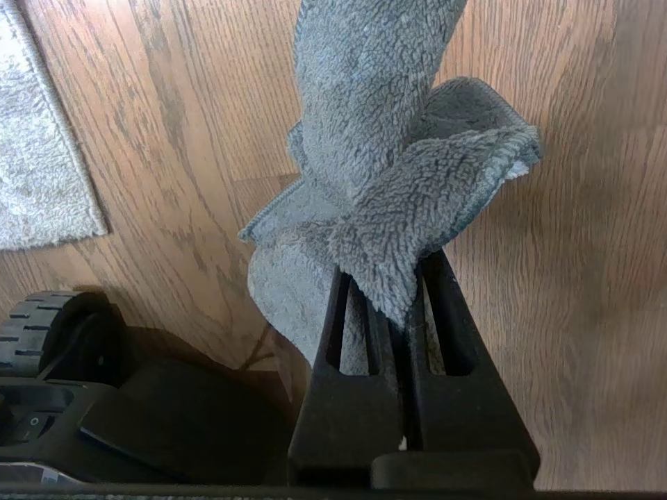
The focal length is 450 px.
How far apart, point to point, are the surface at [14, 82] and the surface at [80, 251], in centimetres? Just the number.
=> 18.0
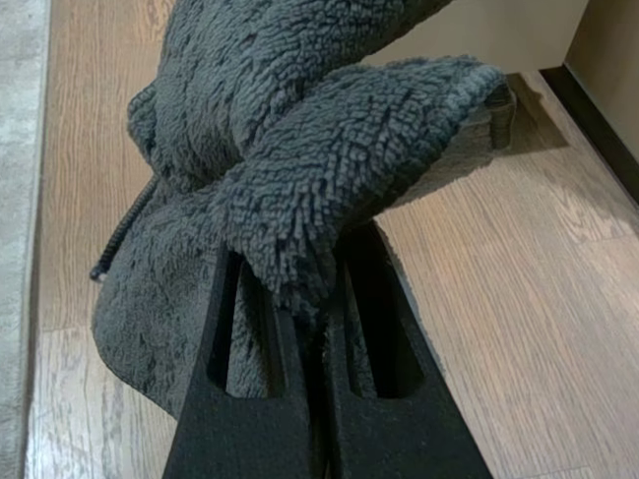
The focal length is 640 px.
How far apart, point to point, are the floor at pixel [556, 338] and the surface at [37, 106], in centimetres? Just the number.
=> 91.6
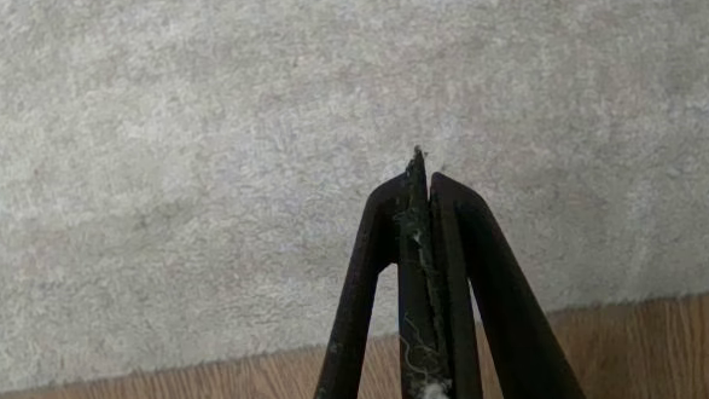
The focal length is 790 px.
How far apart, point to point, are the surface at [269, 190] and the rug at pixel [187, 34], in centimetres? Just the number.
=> 10.1
